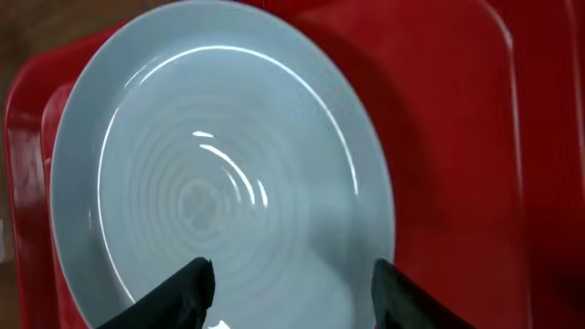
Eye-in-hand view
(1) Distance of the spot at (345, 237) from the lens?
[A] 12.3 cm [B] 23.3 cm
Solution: [A] 12.3 cm
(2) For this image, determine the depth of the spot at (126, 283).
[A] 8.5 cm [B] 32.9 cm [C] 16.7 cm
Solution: [C] 16.7 cm
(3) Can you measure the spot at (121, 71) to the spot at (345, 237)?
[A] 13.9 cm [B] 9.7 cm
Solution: [A] 13.9 cm
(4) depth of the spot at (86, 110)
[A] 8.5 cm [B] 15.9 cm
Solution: [B] 15.9 cm
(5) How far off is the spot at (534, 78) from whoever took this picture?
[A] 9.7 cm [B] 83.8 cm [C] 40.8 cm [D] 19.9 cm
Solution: [A] 9.7 cm
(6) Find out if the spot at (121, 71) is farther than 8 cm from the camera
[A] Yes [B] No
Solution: [A] Yes
